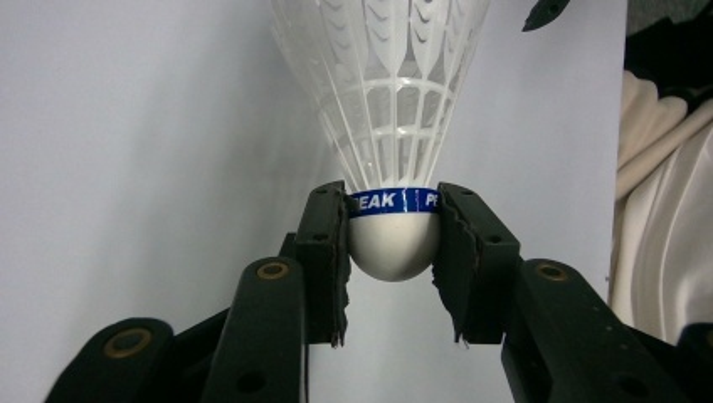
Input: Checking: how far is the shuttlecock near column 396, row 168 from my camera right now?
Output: The depth is 8.6cm.
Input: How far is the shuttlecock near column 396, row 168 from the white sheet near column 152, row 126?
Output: Roughly 16.5cm in a straight line.
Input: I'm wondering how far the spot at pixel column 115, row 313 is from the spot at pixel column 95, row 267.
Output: I'd say 2.5cm.
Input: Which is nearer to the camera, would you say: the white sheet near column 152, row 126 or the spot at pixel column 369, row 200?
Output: Going with the spot at pixel column 369, row 200.
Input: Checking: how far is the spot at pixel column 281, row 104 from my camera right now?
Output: 20.5cm.
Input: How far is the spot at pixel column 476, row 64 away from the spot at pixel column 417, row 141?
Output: They're about 16.2cm apart.
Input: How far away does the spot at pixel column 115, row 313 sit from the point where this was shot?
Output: 17.7cm.
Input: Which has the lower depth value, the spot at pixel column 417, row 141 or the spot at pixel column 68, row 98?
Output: The spot at pixel column 417, row 141, by the look of it.
